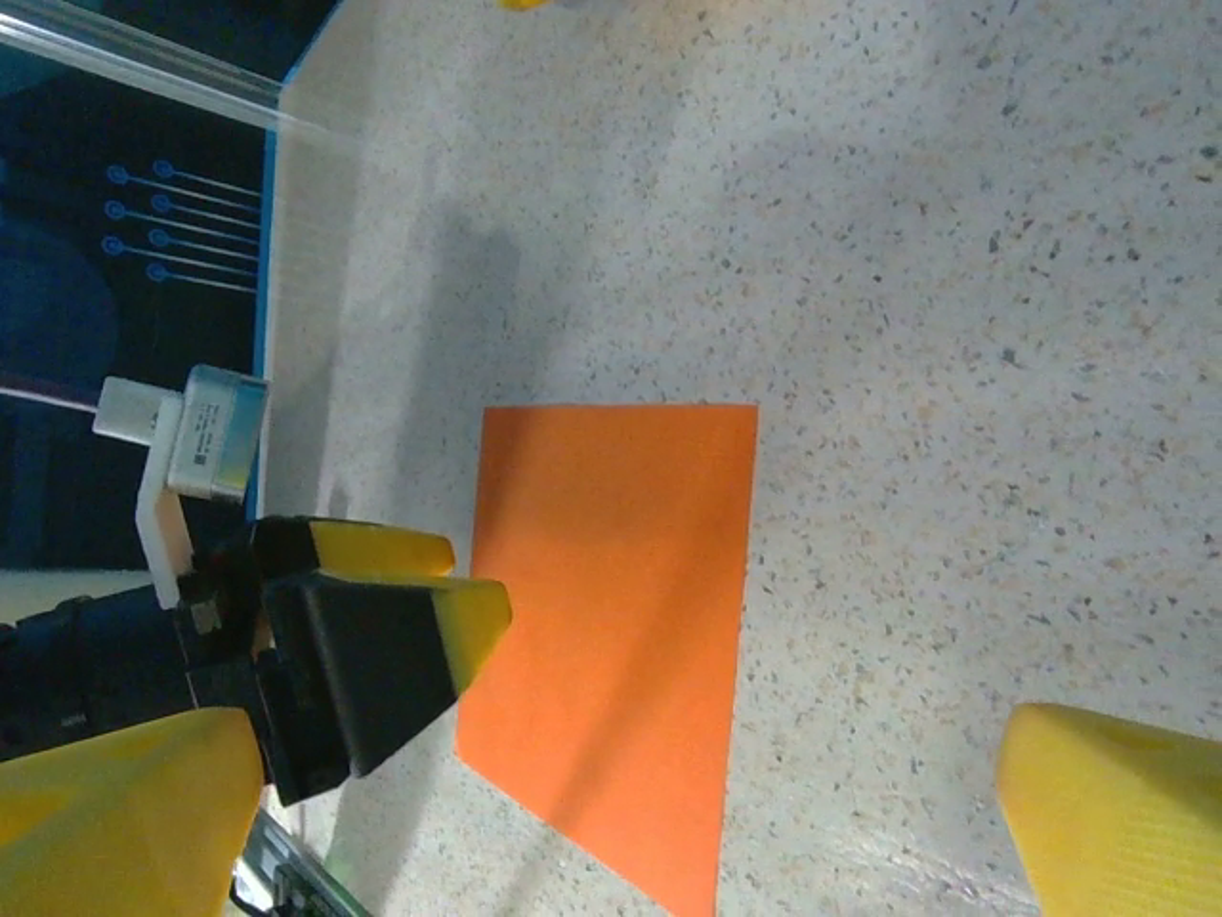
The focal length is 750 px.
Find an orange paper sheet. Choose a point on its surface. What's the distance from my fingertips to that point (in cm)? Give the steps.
Where the fingertips would meet: at (624, 744), depth ≈ 9.3 cm
Orange paper sheet: at (613, 511), depth ≈ 31.6 cm
Forward = object depth - fingertip depth = 31.6 - 9.3 = 22.3 cm
Right of the fingertips ≈ -0.1 cm
Down from the fingertips ≈ -1.6 cm
Distance = √(forward² + right² + down²) = √(22.3² + (-0.1)² + (-1.6)²) = 22.4 cm
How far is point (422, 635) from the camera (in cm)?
22.0
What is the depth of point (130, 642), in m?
0.234
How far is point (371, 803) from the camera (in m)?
0.486
